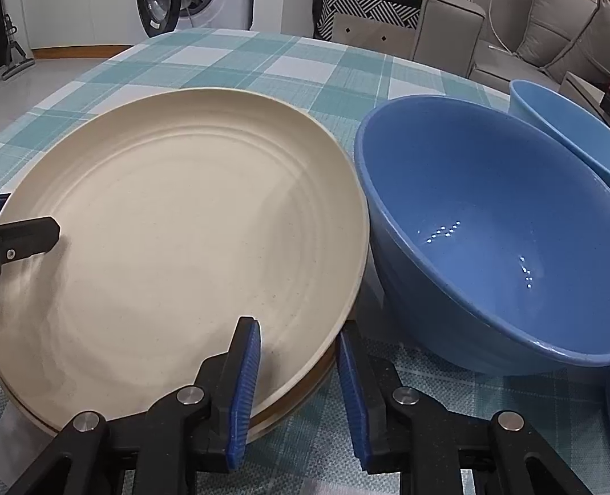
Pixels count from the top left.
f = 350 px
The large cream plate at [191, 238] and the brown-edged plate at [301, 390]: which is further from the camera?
The large cream plate.
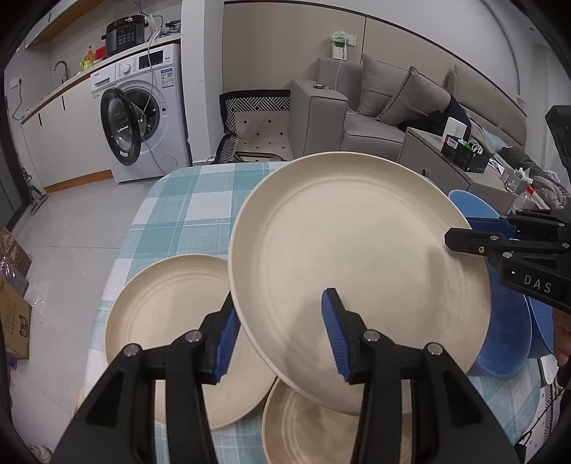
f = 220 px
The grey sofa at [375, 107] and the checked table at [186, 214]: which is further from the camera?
The grey sofa.
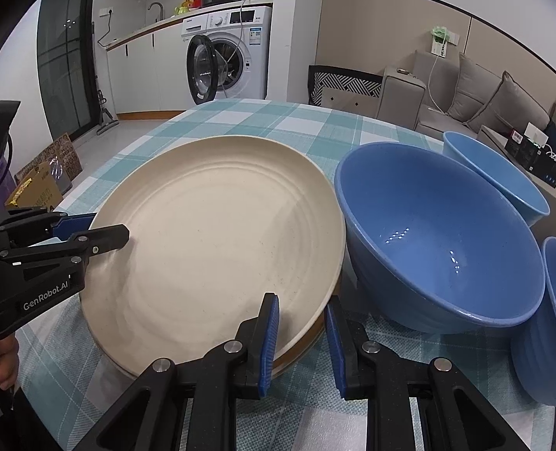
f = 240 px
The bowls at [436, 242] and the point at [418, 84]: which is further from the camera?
The point at [418, 84].
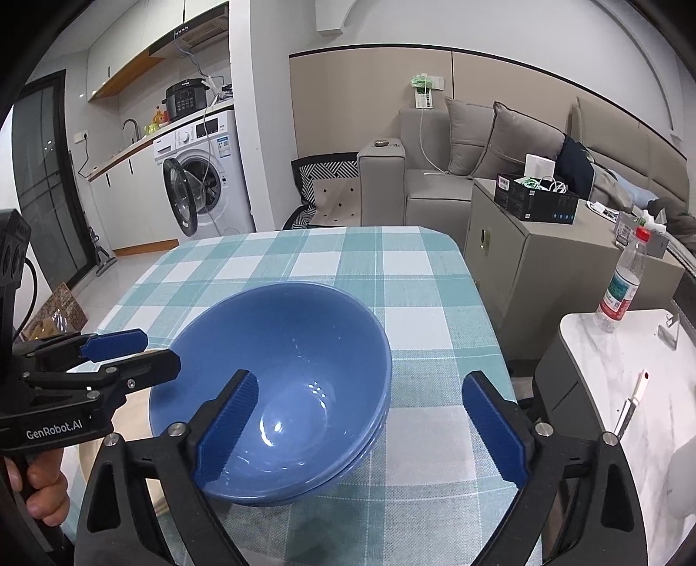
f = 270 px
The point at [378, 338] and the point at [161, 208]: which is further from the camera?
The point at [161, 208].
